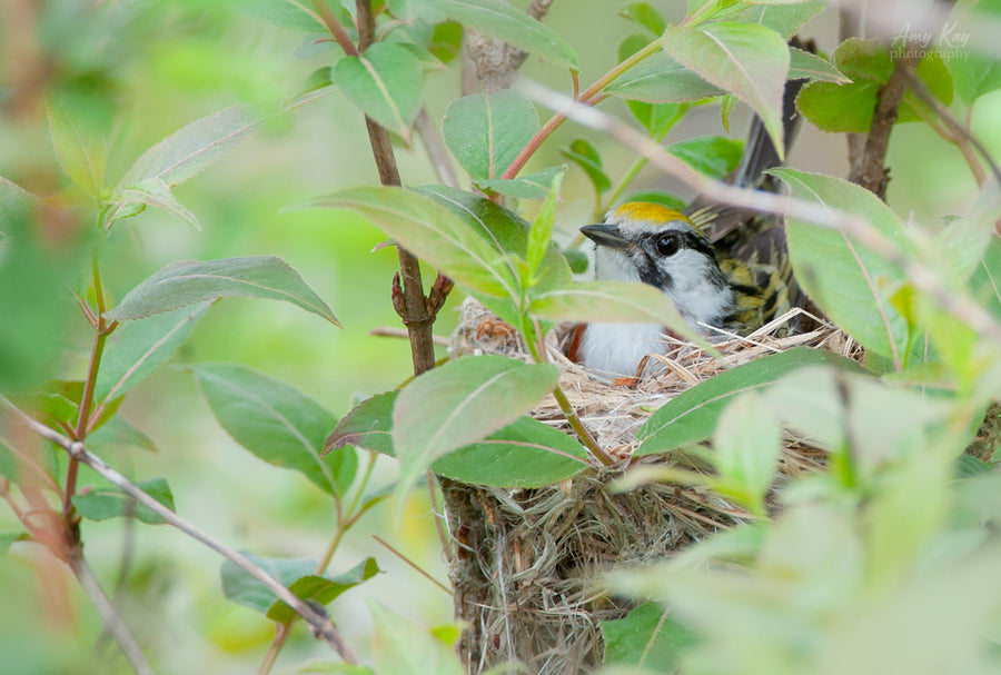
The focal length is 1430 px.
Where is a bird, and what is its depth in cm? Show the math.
Position in the image: (695, 262)
Edges: (582, 363), (812, 49)
Apparent size = √((812 - 582)² + (363 - 49)²) = 389 px
Actual size ≈ 7.3 cm
Depth = focal length × actual size / apparent size = 1430 × 7.3 / 389 = 26.8 cm
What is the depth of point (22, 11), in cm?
13.9
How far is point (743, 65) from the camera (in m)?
0.156
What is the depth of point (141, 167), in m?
0.172
